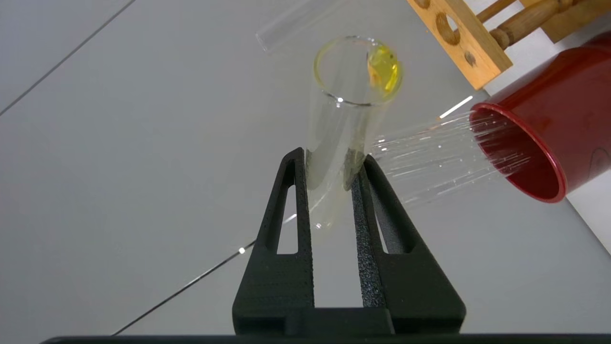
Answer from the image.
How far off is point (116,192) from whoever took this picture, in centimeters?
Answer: It's 46.1 centimeters away.
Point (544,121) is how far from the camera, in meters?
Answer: Maybe 0.177 meters.
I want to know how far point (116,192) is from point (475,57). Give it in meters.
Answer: That's roughly 0.484 meters.
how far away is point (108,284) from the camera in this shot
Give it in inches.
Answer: It's roughly 18.2 inches from the lens.
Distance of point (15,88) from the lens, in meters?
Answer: About 0.483 meters.
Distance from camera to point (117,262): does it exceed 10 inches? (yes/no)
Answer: Yes.
